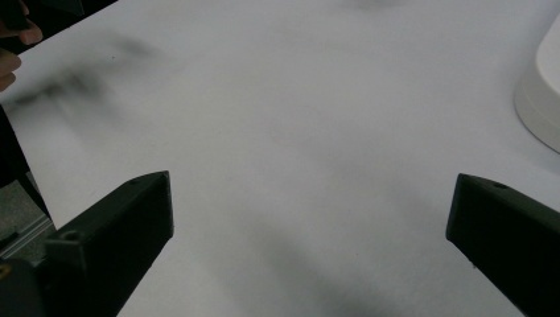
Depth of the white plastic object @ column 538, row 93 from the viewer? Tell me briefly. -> I'd estimate 15.1 cm.
